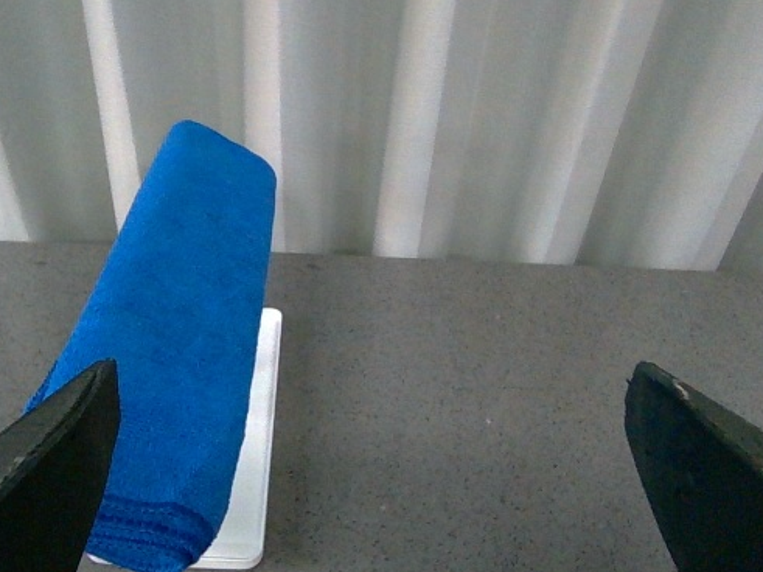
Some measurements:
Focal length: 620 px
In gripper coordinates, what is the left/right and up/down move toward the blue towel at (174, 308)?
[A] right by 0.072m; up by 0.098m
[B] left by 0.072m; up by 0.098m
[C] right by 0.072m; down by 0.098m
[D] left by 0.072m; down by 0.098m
D

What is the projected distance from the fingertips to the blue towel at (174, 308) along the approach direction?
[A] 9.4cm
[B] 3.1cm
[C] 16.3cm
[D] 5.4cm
C

